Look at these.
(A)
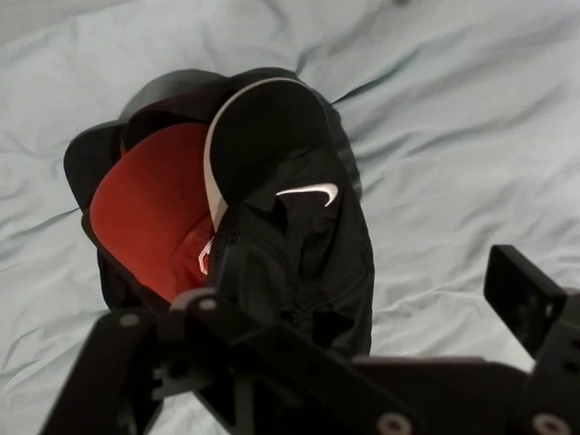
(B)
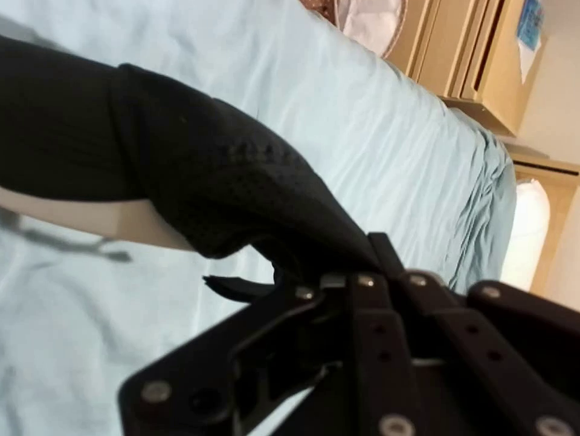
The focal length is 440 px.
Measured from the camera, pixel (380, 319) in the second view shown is 10 centimeters away.
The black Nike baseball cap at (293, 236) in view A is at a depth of 34 centimeters.
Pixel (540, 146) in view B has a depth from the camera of 147 centimeters.
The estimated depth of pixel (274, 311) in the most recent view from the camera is 11 centimeters.
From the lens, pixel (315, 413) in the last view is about 8 centimeters away.
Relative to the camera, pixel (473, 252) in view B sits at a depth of 120 centimeters.
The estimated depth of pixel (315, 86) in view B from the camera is 53 centimeters.
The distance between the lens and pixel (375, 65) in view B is 64 centimeters.
